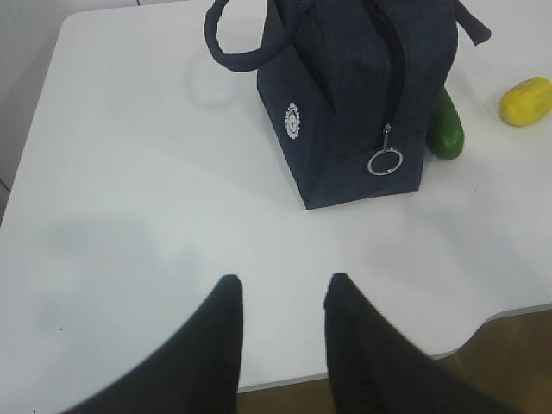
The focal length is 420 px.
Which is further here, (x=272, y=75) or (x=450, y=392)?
(x=272, y=75)

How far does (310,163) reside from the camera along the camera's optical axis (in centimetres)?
40.9

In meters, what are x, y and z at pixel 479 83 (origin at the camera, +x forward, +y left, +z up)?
(0.558, -0.265, 0.143)

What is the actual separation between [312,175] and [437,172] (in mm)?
158

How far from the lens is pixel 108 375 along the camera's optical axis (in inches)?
14.16

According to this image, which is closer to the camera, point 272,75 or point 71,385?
point 71,385

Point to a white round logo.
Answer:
(292, 121)

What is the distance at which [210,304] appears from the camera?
0.322 ft

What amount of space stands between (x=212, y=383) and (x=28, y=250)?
437 millimetres

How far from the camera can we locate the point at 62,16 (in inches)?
27.00

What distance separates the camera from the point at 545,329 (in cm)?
37.5

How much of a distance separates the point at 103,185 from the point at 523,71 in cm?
55.3

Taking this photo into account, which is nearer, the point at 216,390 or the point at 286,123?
the point at 216,390

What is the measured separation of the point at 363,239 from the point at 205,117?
0.258 metres

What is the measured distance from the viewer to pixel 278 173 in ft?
1.586

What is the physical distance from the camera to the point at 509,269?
40.1 cm

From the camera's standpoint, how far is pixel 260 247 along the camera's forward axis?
0.427 metres

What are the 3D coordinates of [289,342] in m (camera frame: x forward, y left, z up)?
(0.369, -0.012, -0.130)
